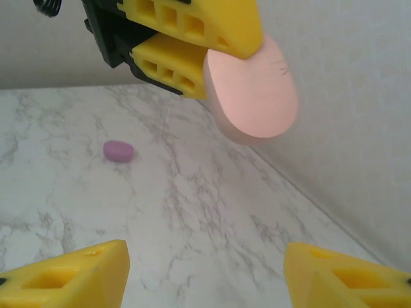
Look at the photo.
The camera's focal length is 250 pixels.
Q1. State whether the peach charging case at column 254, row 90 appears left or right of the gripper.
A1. Right

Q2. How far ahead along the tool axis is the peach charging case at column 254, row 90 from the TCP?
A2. 5.0 cm

